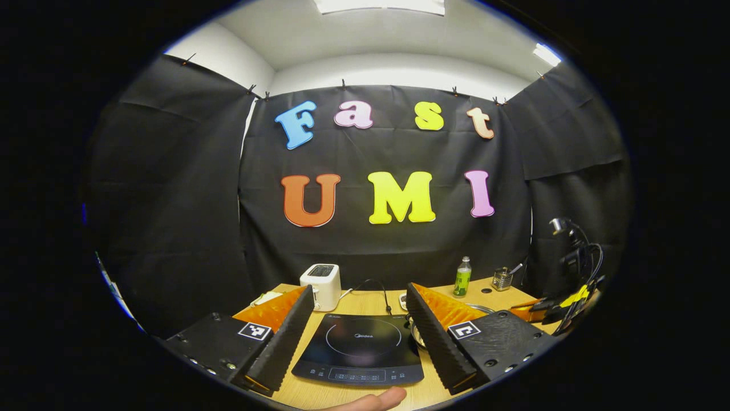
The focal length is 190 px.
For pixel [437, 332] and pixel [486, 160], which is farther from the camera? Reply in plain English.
That's pixel [486, 160].
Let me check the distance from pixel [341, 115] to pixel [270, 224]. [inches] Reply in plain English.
Around 31.8 inches, point to point.
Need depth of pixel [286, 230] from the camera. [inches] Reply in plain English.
About 34.8 inches.
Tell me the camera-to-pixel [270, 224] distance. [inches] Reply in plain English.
It's about 34.6 inches away.
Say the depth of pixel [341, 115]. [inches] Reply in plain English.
Somewhere near 36.6 inches.
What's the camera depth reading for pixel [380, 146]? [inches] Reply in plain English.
I'd estimate 36.8 inches.
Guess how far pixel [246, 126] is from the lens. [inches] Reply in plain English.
The camera is 34.8 inches from pixel [246, 126].
